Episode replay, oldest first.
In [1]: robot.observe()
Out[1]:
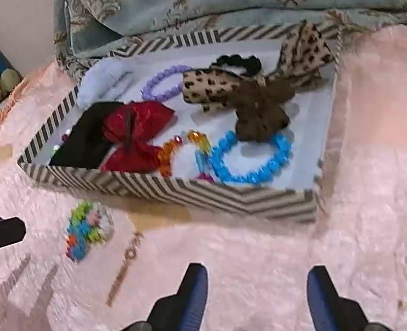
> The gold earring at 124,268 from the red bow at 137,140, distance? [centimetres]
12 cm.
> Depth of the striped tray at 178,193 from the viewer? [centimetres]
21 cm.
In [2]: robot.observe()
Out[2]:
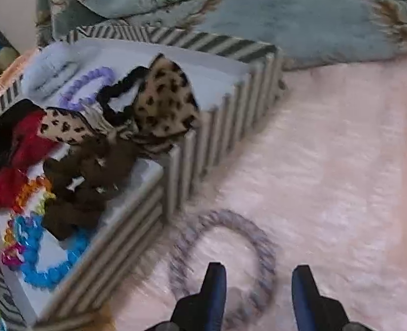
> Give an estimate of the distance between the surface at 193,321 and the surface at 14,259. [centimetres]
17 cm.
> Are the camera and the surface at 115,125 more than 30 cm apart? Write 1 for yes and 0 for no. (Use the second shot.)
0
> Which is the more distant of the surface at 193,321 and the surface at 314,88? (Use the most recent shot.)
The surface at 314,88.
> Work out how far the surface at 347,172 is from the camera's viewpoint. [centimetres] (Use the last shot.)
15 cm.
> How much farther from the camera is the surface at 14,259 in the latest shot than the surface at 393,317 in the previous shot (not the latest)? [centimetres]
5 cm.
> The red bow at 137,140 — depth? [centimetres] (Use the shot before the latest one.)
28 cm.
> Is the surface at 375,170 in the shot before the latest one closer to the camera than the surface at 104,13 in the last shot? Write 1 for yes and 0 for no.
1
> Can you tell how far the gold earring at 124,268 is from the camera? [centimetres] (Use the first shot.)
21 cm.
